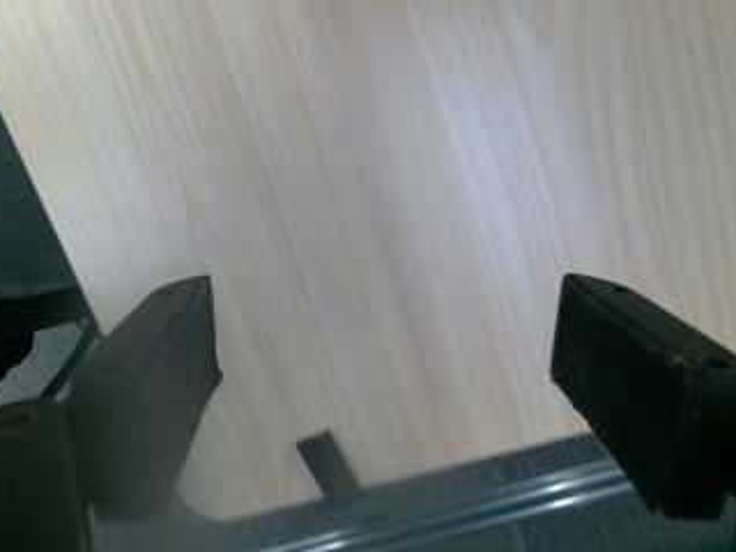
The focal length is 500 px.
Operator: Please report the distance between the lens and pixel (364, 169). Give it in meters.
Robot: I'd say 0.230 m.
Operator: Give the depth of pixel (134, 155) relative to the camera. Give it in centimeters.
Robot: Roughly 22.7 cm.
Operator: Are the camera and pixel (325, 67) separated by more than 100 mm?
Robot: Yes.
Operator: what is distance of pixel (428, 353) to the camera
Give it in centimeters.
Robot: It's about 25.3 cm away.
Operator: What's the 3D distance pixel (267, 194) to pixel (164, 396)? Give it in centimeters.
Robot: Approximately 16.9 cm.
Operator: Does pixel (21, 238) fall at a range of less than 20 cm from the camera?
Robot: No.
